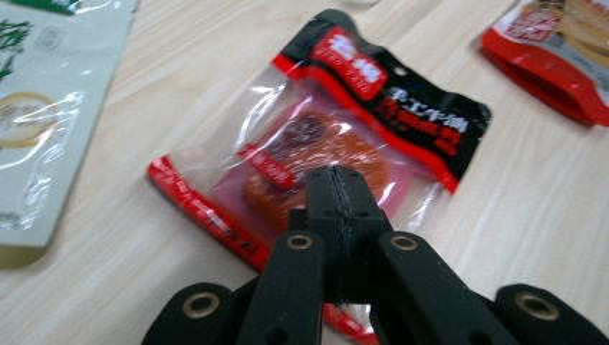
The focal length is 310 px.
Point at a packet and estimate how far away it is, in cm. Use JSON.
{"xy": [336, 107], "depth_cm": 16.1}
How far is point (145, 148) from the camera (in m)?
0.15
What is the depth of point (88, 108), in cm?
15.4
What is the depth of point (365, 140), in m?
0.16
